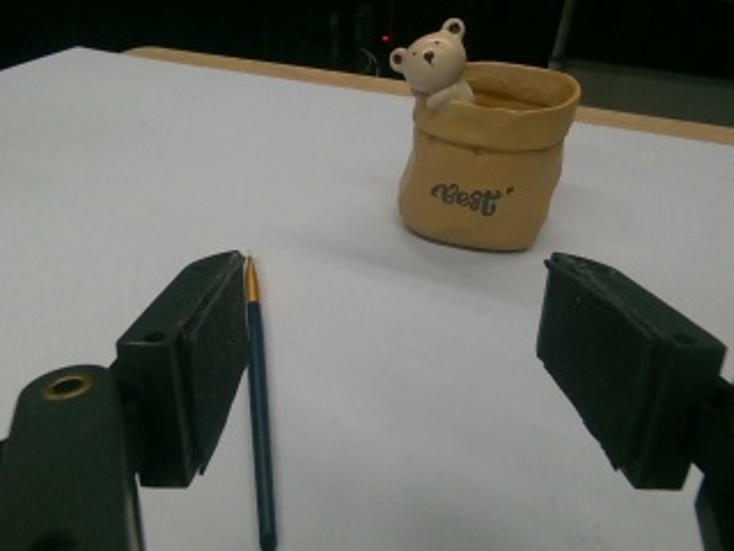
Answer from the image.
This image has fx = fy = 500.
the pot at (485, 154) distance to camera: 230 mm.
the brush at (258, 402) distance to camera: 190 mm.
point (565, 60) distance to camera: 1584 mm.
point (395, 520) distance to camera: 159 mm.
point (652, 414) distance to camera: 71 mm.
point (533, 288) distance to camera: 244 mm.
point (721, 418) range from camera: 66 mm.
